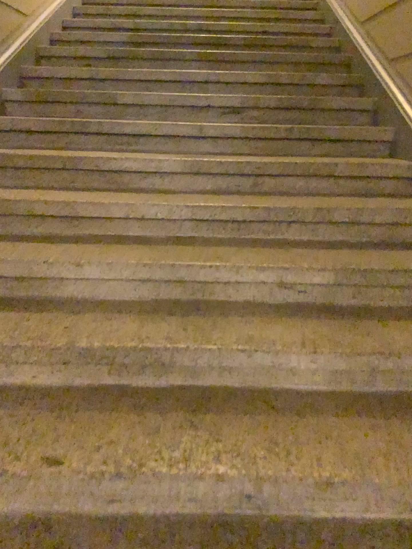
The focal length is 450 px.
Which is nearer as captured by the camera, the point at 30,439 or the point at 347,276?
the point at 30,439

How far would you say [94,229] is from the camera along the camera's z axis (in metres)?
1.84

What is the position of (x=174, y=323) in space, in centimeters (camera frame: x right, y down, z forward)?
(-10, 18, 149)

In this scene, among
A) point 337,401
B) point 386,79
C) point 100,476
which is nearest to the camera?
point 100,476

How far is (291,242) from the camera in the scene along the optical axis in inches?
72.7

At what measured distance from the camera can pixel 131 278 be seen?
1.61 m

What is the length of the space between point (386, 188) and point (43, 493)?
1760mm

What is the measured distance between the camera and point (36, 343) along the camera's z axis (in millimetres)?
1355

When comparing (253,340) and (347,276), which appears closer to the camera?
(253,340)

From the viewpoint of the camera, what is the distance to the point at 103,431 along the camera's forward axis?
118cm

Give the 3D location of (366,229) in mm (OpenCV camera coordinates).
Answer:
(663, -160, 1855)

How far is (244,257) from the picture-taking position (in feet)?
5.39

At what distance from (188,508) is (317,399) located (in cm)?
49

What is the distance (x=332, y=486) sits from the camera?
1065 millimetres

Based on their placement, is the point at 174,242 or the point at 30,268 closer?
the point at 30,268

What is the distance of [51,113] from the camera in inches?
98.9

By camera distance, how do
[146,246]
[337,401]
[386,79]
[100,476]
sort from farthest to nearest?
[386,79], [146,246], [337,401], [100,476]

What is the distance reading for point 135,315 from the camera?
1.55m

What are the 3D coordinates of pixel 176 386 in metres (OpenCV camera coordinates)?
(-0.09, 0.36, 1.37)

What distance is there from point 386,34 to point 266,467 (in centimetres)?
250

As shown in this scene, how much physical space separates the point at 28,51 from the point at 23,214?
183cm

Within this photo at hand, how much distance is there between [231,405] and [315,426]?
24 cm

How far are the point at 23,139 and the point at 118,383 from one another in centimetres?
153
